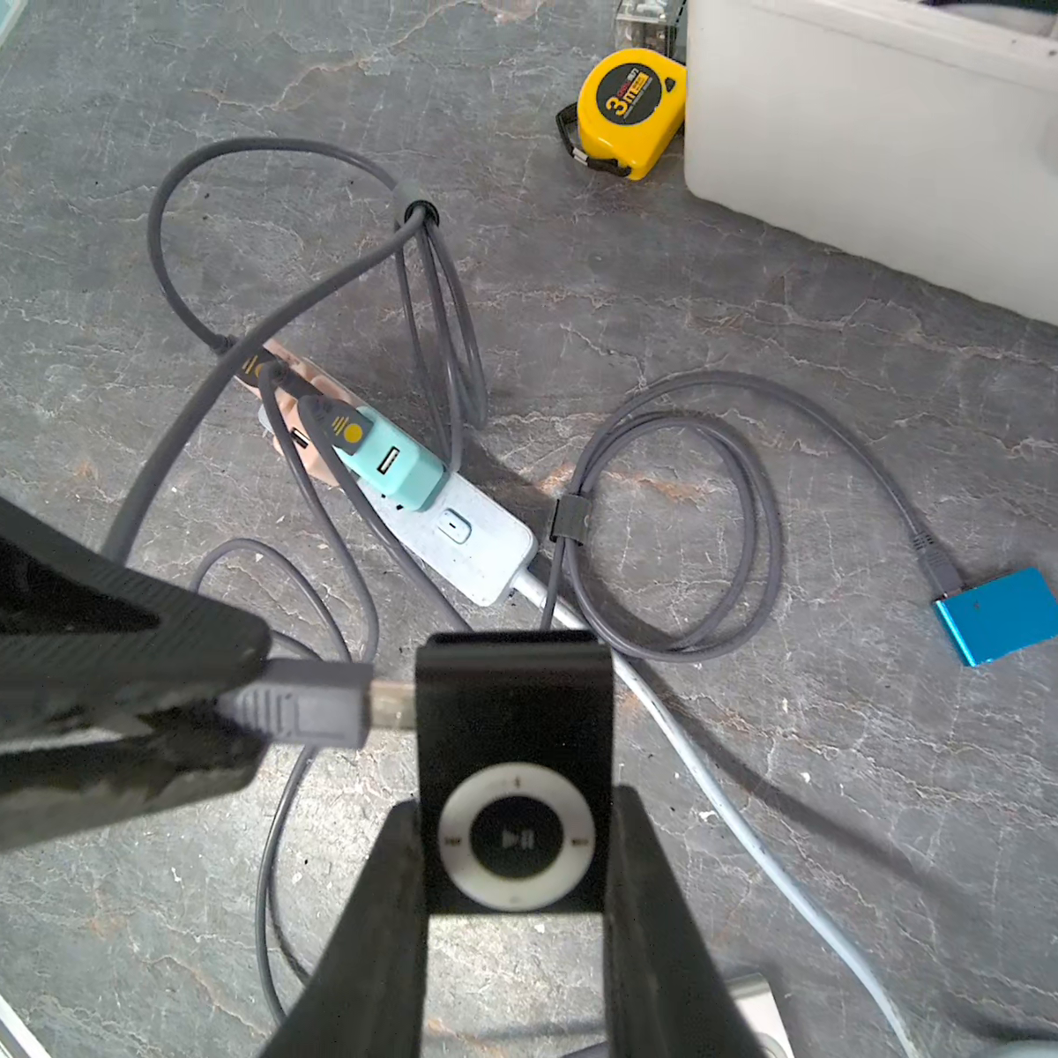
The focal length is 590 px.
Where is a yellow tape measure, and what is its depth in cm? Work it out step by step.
Location: (628, 112)
Edge pixels: (585, 81), (670, 141)
Span in the image = √((670 − 585)² + (141 − 81)²) = 104 px
Physical span ≈ 5.8 cm
Depth = focal length × physical span / span in the image = 590 × 5.8 / 104 = 32.9 cm
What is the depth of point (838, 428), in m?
0.29
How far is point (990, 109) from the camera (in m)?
0.19
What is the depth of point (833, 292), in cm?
30.2
